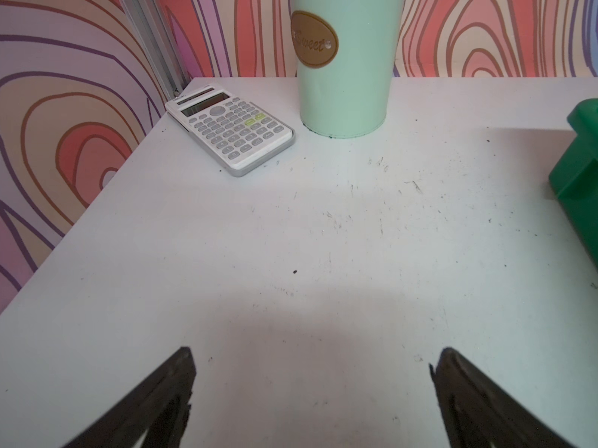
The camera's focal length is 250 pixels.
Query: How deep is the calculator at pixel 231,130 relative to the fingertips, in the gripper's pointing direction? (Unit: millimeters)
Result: 226mm from the fingertips.
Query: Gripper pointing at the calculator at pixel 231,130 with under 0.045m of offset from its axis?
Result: no
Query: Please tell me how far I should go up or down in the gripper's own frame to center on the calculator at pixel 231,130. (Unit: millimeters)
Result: Move 46mm up.
